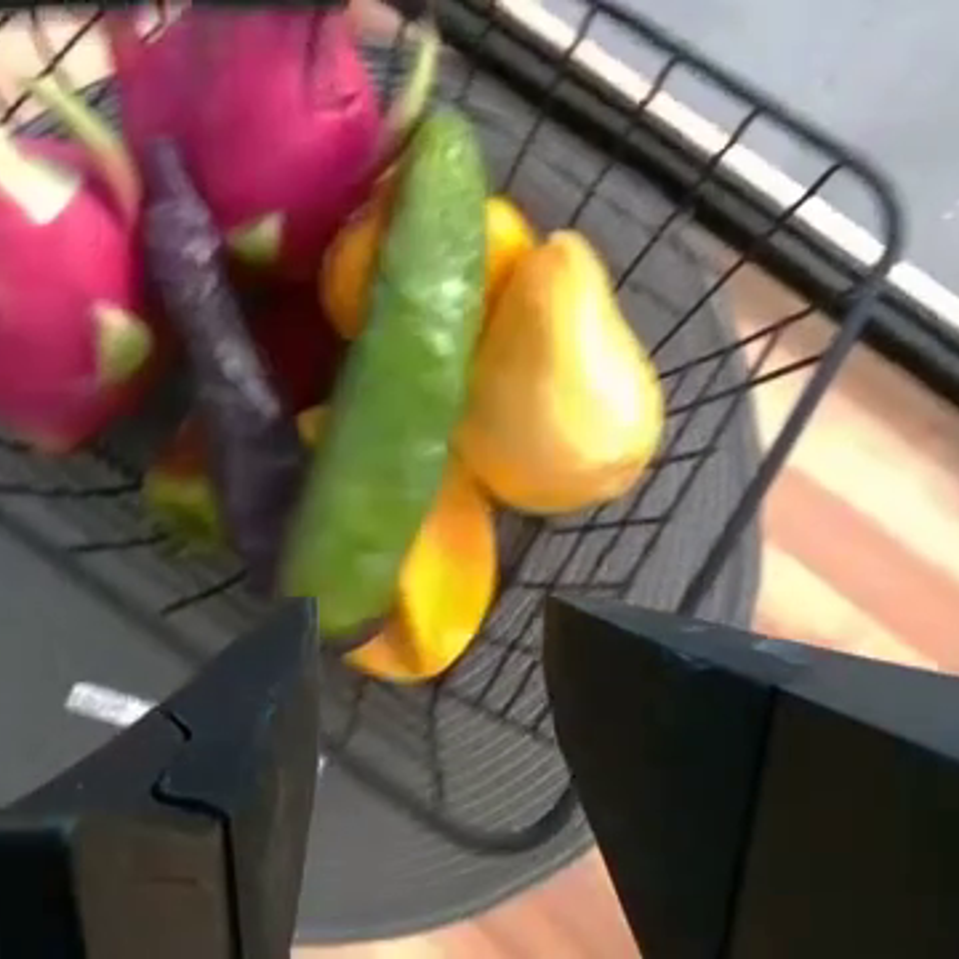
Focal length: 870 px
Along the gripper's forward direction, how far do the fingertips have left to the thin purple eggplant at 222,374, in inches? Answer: 6.1 inches.
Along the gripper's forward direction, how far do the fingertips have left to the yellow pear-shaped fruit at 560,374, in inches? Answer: 7.0 inches.
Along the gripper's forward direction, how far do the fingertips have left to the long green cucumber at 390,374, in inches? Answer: 6.1 inches.
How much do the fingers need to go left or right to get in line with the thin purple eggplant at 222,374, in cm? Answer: 5.1 centimeters left.
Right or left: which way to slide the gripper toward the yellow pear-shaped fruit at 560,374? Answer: Right.
